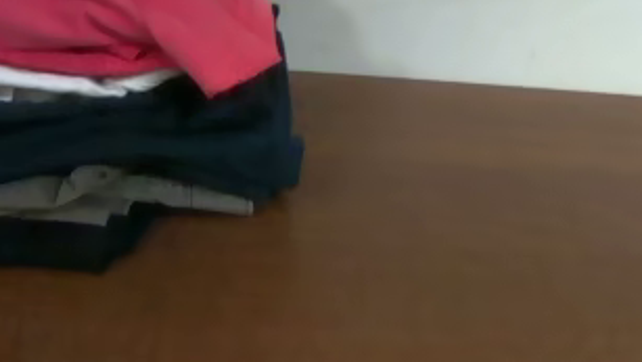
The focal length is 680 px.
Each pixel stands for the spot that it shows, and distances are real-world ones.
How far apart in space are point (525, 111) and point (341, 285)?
10.99 inches

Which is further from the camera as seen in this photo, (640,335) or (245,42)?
(245,42)

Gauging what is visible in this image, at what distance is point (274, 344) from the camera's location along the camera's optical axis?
34.8 centimetres

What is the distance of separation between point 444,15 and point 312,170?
8.34 inches

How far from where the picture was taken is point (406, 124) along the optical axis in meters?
0.551

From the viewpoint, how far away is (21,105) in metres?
0.391

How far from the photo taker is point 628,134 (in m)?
0.544

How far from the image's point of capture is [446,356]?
1.110 ft

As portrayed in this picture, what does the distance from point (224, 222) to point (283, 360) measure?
122 millimetres

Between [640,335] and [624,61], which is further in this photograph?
[624,61]

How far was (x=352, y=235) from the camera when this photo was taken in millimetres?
425

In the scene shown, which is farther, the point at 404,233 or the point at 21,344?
the point at 404,233

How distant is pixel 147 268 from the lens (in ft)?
1.310

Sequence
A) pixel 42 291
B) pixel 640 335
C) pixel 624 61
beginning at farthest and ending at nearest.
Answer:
pixel 624 61 → pixel 42 291 → pixel 640 335

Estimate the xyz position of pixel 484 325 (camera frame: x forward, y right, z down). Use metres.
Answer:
(0.357, 0.087, 0.077)

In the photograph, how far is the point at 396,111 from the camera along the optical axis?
56.9 cm

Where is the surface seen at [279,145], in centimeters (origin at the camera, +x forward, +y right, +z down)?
(41.7, -2.3, -2.1)

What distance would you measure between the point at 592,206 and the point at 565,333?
13.6 centimetres

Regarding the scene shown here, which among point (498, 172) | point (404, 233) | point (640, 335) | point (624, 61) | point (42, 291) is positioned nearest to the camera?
point (640, 335)

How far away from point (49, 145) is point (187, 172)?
0.225 feet

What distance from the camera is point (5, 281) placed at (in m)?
0.391

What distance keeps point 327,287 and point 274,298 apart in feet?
0.093

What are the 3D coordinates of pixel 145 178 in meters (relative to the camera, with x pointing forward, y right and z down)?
(0.405, -0.095, -0.002)
